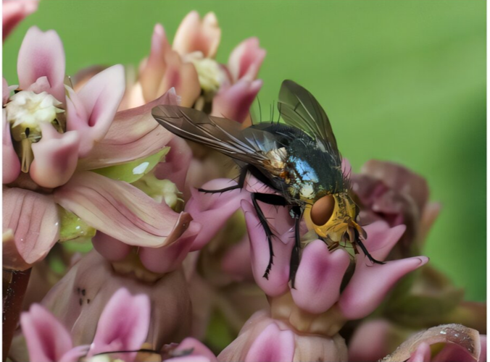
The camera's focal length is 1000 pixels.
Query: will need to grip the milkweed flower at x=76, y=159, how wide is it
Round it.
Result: 1 cm.
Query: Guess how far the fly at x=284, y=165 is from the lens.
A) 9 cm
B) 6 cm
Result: B
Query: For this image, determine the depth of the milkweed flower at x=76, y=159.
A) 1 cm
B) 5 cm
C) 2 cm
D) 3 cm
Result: B
